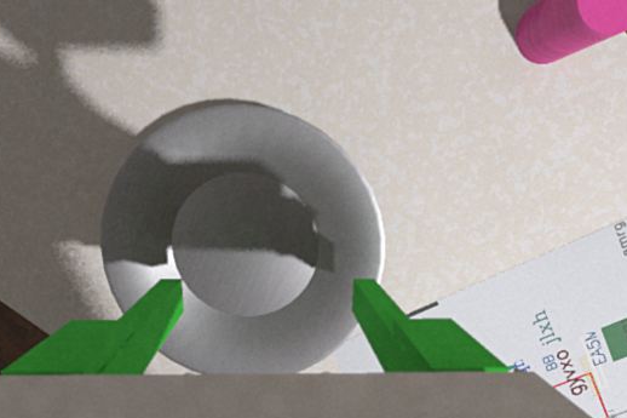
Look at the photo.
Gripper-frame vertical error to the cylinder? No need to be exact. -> 138 mm up.
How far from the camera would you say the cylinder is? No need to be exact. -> Roughly 137 mm.
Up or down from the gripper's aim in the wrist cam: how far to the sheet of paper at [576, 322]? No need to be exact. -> 39 mm down.
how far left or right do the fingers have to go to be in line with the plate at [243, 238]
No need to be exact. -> 18 mm to the left.
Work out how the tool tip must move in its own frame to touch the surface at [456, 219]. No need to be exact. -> 127 mm to the right / 34 mm up / 38 mm forward.
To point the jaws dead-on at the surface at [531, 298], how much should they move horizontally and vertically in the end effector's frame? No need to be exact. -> 183 mm to the right / 21 mm down.
